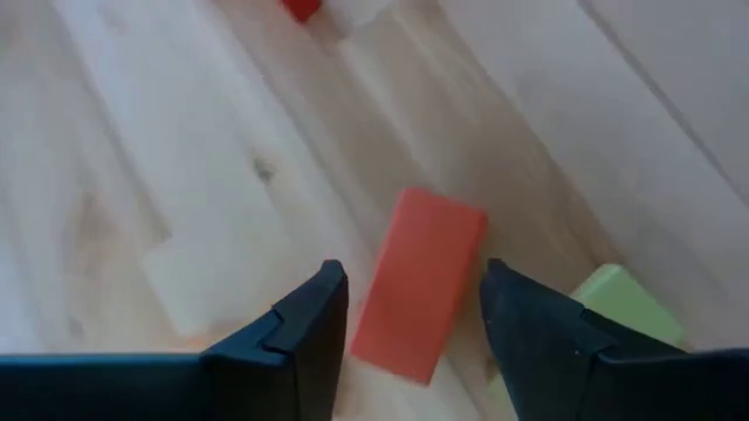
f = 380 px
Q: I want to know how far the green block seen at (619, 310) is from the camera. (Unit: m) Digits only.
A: 0.13
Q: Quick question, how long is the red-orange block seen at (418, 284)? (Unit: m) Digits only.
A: 0.06
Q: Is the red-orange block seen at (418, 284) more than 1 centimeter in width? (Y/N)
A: Y.
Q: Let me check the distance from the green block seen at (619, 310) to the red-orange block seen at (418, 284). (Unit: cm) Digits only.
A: 7
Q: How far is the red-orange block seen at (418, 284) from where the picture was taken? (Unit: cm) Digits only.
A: 12
